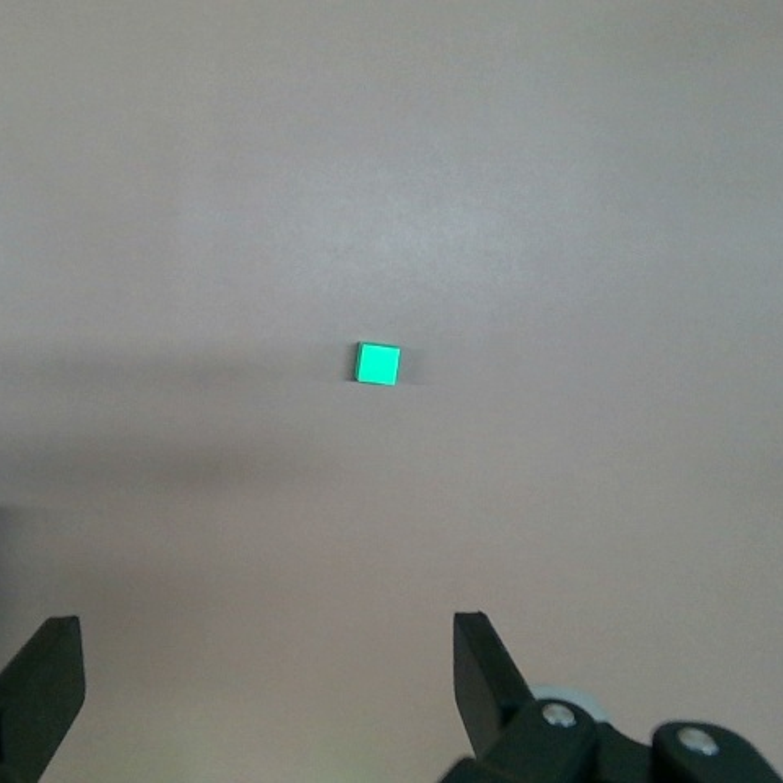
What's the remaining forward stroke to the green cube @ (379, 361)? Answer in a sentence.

The gripper's remaining advance to be level with the green cube @ (379, 361) is 0.432 m.

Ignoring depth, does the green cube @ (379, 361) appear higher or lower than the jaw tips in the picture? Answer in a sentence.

In the picture, the green cube @ (379, 361) appears higher than the jaw tips.

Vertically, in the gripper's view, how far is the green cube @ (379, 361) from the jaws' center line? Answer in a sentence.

According to the wrist camera, the green cube @ (379, 361) sits relative to the claw's center line at 0.041 m up.

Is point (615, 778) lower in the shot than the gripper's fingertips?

Yes.

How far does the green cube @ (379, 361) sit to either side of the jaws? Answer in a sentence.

The side-to-side move that centers the gripper on the green cube @ (379, 361) is 0.079 m to the right.

